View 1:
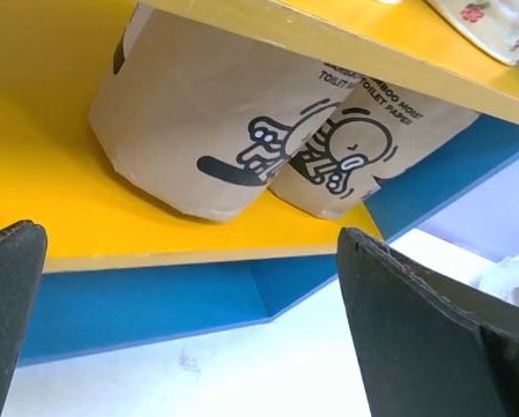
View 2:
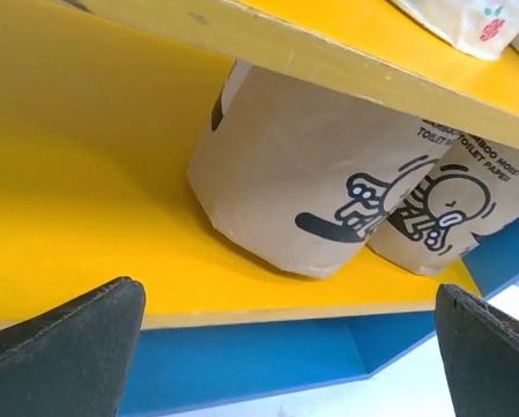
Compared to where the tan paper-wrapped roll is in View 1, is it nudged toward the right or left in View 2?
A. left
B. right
B. right
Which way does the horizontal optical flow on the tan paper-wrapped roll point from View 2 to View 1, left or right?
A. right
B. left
B. left
